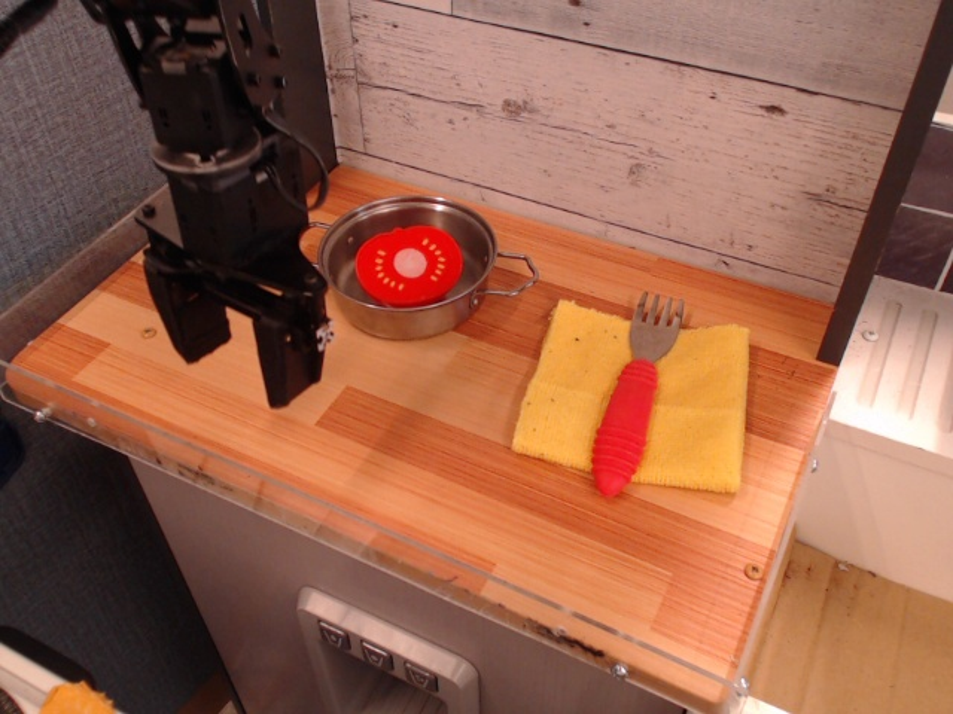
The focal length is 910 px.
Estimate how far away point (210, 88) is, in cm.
31.2
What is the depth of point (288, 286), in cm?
34.5
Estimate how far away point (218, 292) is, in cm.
37.9
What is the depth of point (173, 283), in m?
0.384
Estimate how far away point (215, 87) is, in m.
0.312
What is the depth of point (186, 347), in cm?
40.7
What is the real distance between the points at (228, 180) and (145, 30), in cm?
5.9
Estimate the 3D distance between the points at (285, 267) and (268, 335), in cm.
2.8
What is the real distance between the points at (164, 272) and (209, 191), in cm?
6.5
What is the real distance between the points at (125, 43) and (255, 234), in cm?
8.2
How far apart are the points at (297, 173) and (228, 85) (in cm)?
5.3
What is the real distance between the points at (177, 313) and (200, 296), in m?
0.015
